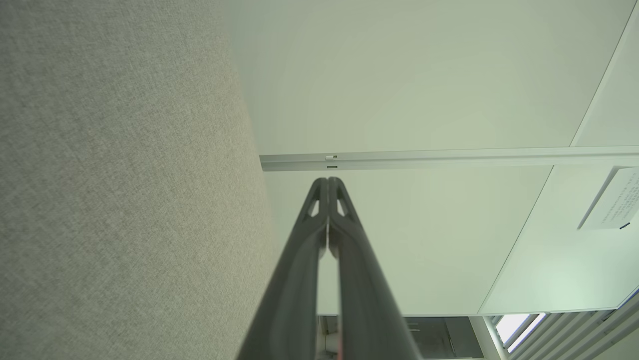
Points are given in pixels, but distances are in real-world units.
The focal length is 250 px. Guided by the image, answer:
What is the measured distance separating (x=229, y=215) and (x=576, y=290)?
154.3 cm

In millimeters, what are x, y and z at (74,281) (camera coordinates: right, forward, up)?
(-139, 127, -62)

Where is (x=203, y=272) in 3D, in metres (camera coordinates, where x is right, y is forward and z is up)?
(-0.121, 0.245, -0.104)

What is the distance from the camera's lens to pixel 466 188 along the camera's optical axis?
2.630 ft

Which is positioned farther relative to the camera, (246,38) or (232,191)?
(246,38)

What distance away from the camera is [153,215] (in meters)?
0.18

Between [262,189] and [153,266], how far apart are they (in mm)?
270

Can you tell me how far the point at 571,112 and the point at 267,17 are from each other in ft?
2.76

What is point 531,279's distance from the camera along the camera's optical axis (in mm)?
1010

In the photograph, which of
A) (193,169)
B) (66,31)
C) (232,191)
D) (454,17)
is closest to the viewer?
(66,31)

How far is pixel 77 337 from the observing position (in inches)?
5.00

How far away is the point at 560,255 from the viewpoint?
36.26 inches

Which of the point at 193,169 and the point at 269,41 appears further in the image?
the point at 269,41

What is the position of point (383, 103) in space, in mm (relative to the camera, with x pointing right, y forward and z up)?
(175, 682, 191)

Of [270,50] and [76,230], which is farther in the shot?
[270,50]

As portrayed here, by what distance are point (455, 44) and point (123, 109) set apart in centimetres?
68.2

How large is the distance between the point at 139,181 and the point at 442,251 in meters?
1.06

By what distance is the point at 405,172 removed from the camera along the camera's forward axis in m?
0.80

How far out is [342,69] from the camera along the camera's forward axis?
0.65m

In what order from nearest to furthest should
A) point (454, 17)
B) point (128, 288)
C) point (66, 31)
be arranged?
point (66, 31), point (128, 288), point (454, 17)

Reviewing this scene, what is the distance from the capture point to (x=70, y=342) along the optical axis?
12.3 cm

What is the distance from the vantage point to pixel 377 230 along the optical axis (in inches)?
37.36

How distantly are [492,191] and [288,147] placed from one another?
2.262 feet
